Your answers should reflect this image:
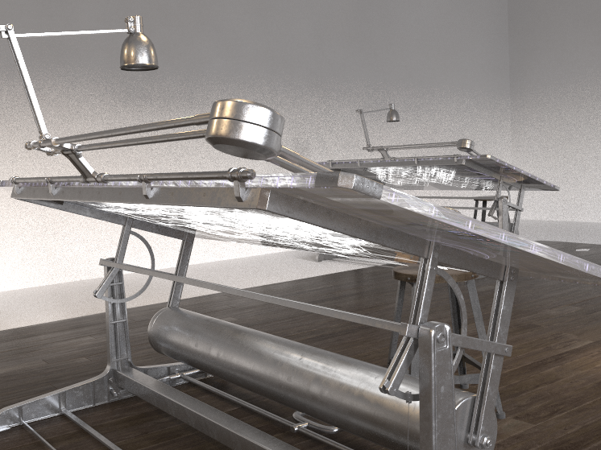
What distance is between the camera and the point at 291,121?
7.43 meters

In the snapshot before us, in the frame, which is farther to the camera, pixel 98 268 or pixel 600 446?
pixel 98 268

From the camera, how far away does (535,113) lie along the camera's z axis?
9.31 metres

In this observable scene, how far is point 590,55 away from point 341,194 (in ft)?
27.7

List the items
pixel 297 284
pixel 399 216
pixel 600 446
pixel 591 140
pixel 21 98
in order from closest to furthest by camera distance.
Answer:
pixel 399 216 < pixel 600 446 < pixel 297 284 < pixel 21 98 < pixel 591 140

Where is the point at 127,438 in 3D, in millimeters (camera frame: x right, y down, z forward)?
(-599, 740, 2490)

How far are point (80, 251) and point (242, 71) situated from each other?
7.77ft

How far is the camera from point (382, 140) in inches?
324

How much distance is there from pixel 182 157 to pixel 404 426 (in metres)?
5.27

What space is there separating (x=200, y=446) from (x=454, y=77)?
7.38m

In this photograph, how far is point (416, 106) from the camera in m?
8.53

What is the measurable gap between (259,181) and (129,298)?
1716 mm

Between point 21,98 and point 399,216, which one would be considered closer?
point 399,216

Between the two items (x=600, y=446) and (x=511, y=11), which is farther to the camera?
(x=511, y=11)

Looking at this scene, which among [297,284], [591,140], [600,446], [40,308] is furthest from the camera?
[591,140]

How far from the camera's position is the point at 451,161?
5314 mm

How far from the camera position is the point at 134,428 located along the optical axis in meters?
2.58

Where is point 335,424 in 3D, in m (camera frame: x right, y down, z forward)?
(0.10, 0.55, 1.98)

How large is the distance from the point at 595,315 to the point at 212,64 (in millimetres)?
4322

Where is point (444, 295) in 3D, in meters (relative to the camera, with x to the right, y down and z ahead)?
(0.95, 0.46, 4.72)

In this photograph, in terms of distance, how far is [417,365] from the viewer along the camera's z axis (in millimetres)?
2479

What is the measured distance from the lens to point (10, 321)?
15.0 feet

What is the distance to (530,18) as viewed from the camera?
923 centimetres
